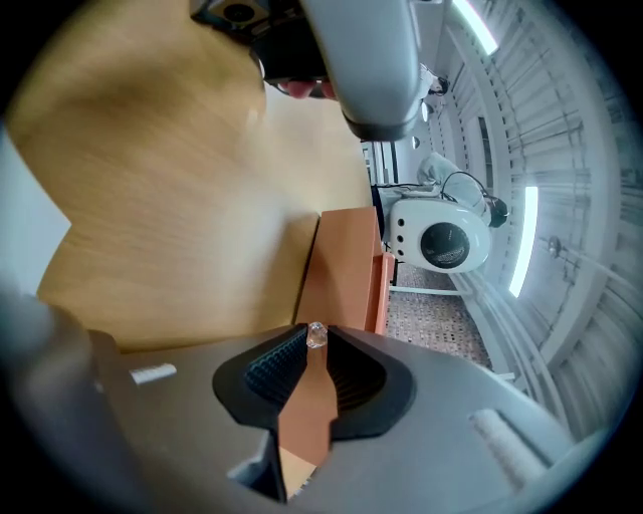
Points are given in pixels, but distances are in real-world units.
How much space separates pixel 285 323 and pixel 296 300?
2.5 centimetres

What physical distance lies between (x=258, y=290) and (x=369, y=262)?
0.092 m

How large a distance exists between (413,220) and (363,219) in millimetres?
515

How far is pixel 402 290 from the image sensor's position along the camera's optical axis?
2.705m

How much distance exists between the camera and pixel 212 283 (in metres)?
0.070

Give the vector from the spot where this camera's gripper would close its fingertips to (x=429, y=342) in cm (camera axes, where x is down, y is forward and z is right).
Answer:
(115.0, 151.8, 145.8)

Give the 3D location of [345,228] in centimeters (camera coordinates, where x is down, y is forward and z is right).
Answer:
(-2.5, 14.8, 2.3)

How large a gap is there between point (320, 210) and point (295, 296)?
0.351 feet

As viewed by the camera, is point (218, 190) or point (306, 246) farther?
point (306, 246)

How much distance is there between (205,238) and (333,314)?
0.108 m

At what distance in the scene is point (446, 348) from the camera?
1466 millimetres

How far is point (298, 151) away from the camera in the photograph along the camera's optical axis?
13.9 centimetres

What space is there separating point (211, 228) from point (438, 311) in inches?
118.07

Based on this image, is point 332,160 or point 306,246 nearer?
point 306,246

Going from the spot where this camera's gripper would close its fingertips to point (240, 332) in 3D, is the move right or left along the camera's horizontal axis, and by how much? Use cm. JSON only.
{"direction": "left", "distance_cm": 4.5}

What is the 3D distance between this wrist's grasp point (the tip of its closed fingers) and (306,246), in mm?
79

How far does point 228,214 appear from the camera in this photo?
3.07 inches

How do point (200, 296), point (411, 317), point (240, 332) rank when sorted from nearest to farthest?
point (200, 296)
point (240, 332)
point (411, 317)

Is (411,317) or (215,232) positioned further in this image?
(411,317)

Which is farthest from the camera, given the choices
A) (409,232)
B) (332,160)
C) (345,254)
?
(409,232)

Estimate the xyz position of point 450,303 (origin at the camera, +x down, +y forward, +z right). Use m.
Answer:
(0.892, 2.166, 2.298)

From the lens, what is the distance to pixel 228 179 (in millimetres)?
76

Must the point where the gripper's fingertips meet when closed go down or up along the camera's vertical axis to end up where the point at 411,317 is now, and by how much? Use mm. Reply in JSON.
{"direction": "down", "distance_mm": 962}

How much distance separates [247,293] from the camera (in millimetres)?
91

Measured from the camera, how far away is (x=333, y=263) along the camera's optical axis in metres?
0.141

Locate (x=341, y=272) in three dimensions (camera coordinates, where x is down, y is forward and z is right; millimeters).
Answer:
(17, 136, 17)

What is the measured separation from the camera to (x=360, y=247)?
0.447 feet
